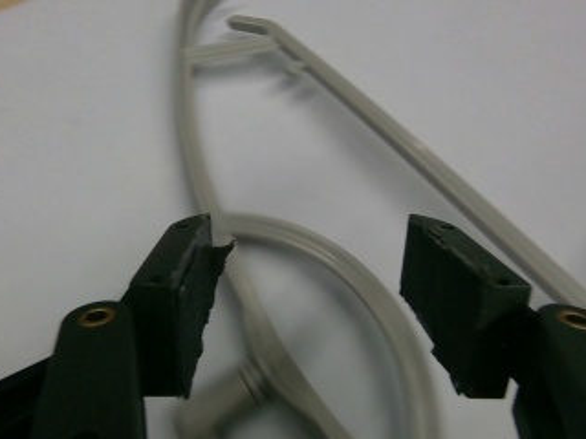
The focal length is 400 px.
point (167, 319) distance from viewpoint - 70 mm
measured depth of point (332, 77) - 222 mm
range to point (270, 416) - 136 mm
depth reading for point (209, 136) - 200 mm
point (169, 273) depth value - 73 mm
